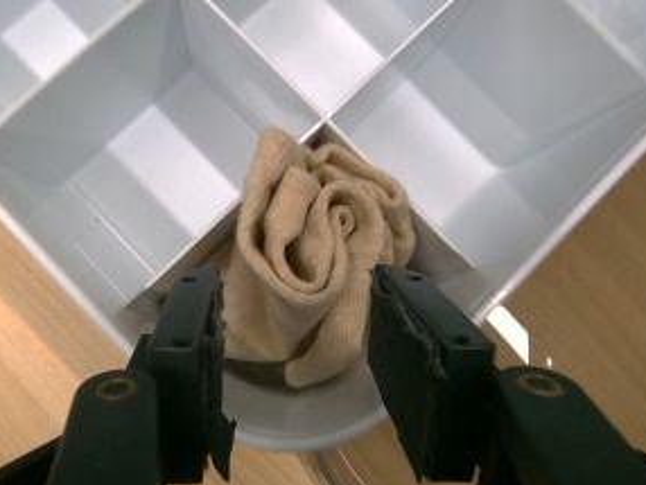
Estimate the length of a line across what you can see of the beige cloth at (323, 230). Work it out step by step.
Actual size ~ 6.2 cm
Edges: (272, 362), (353, 153)
Size in pixels = sqrt((353 - 272)**2 + (362 - 153)**2) = 224 px
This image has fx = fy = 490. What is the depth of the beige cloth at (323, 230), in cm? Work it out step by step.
Depth = focal length * actual size / size in pixels = 490 * 6.2 / 224 = 13.6 cm
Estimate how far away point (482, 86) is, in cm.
19.3
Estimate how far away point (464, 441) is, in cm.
7.0
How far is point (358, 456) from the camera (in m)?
0.187
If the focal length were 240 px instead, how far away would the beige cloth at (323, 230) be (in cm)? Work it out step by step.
Depth = focal length * actual size / size in pixels = 240 * 6.2 / 224 = 6.6 cm
